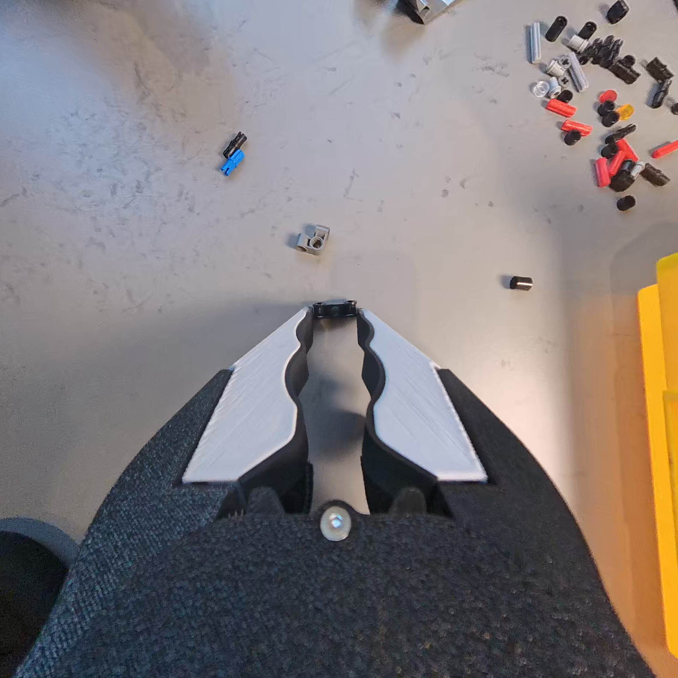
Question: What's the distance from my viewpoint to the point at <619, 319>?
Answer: 161 millimetres

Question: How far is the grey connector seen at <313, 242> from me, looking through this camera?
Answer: 155 millimetres

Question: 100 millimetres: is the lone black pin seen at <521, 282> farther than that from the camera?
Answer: Yes

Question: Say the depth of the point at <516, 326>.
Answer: 159 millimetres

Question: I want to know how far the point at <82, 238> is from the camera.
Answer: 155 millimetres

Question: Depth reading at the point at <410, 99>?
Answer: 169 millimetres

